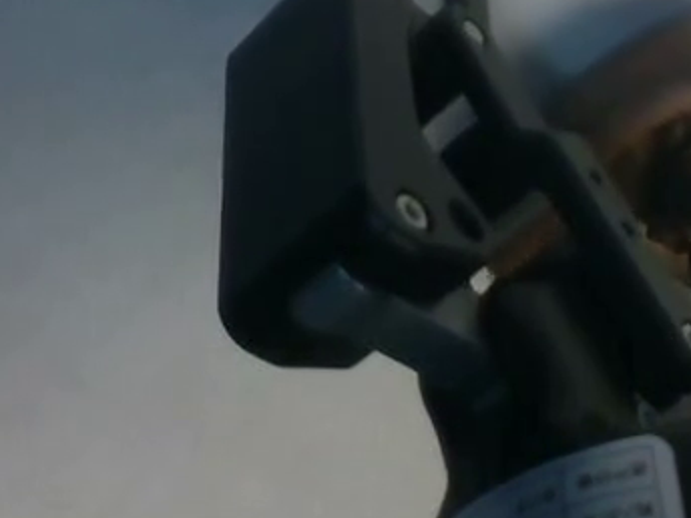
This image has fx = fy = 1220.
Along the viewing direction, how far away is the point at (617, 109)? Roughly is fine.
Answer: Somewhere near 24 cm.
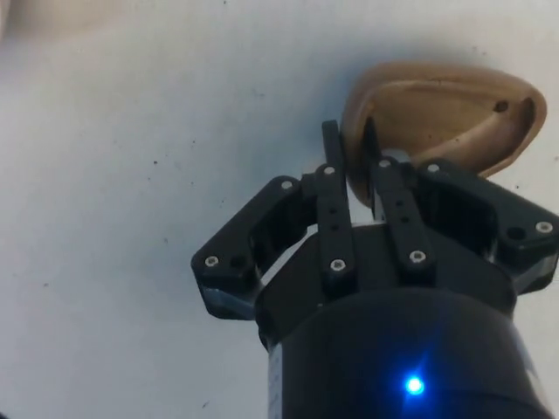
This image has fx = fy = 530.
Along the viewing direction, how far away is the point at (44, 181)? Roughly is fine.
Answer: Somewhere near 35 cm.
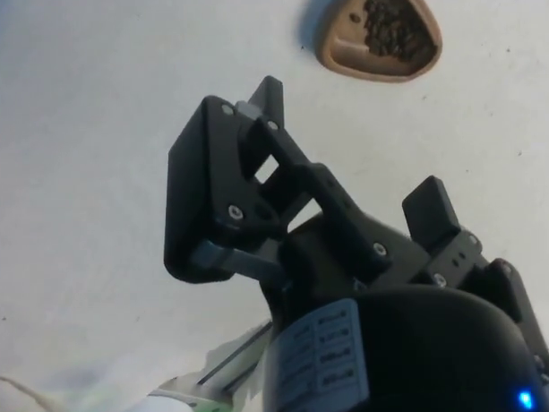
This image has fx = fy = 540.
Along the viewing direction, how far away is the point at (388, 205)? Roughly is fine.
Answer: Somewhere near 53 cm.
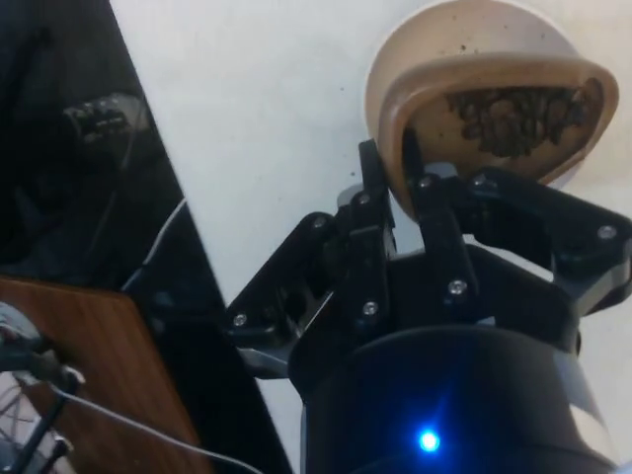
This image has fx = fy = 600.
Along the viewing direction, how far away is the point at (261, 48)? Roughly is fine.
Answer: Somewhere near 40 cm.
